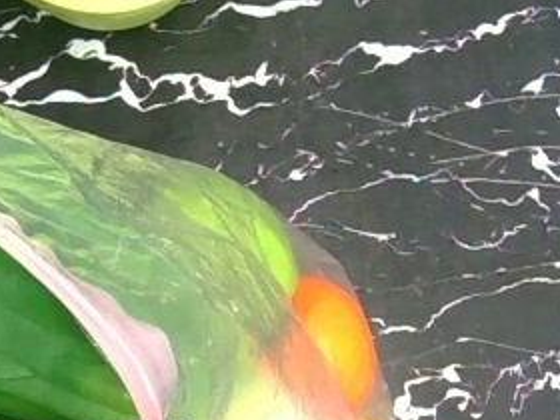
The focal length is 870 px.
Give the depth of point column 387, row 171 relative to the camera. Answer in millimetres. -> 478
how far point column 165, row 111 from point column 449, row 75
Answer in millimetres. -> 154
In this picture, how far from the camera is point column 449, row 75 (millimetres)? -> 495
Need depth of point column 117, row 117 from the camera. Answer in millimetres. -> 464
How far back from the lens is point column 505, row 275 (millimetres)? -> 474
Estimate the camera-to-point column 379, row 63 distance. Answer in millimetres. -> 491
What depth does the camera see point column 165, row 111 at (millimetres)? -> 468
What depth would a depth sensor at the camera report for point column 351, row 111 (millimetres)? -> 483
